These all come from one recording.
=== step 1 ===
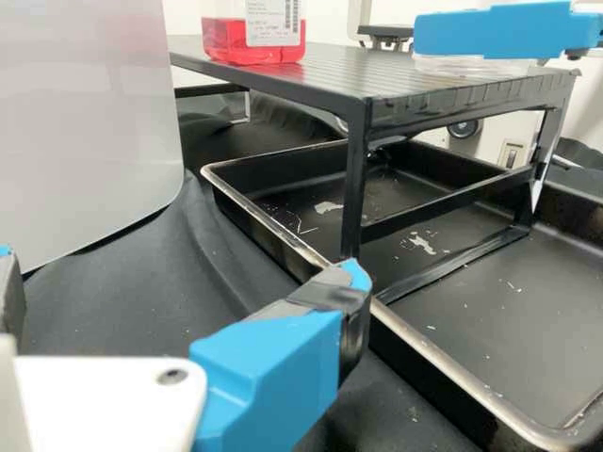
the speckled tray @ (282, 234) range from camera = 33.5 cm.
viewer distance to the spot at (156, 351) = 26.8 cm.
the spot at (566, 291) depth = 32.8 cm.
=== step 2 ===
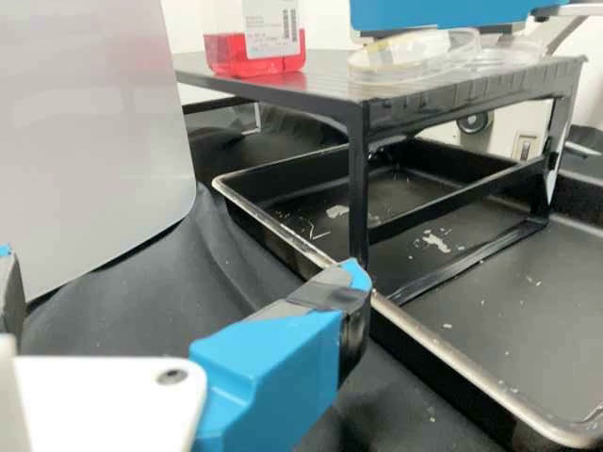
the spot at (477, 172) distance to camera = 47.4 cm.
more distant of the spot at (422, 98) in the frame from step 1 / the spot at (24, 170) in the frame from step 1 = The spot at (24, 170) in the frame from step 1.
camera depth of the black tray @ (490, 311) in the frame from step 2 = 29.7 cm.
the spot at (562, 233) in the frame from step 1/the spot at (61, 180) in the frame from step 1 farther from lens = The spot at (562, 233) in the frame from step 1.
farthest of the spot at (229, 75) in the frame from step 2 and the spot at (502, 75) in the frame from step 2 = The spot at (229, 75) in the frame from step 2.
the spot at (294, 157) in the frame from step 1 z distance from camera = 50.1 cm.
